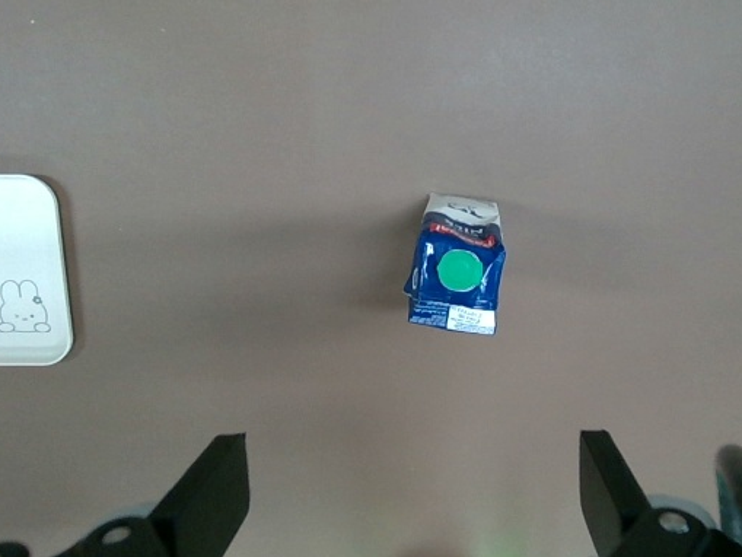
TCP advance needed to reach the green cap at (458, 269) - 27 cm
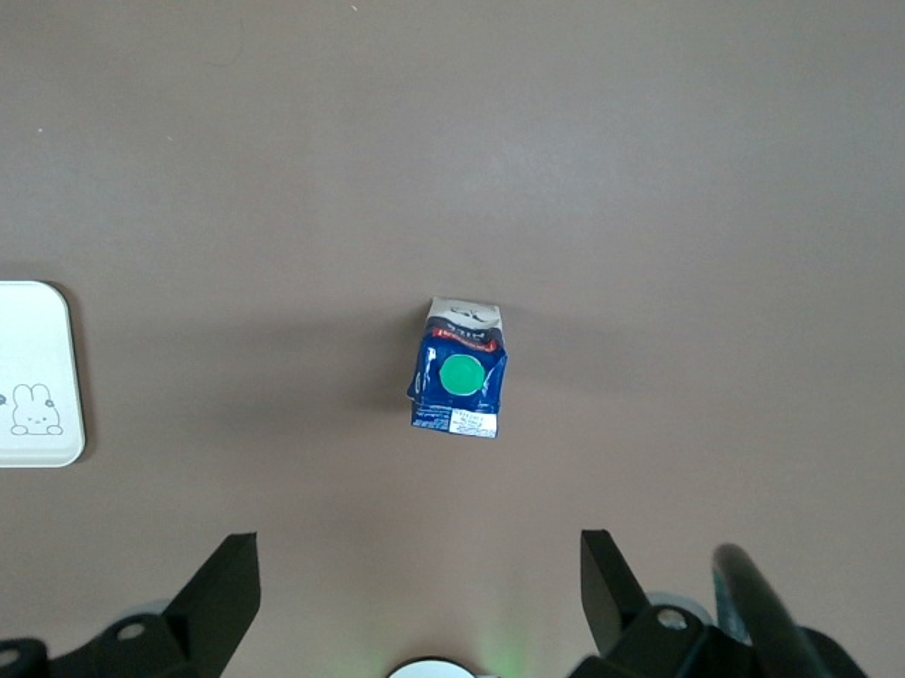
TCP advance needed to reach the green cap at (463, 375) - 26 cm
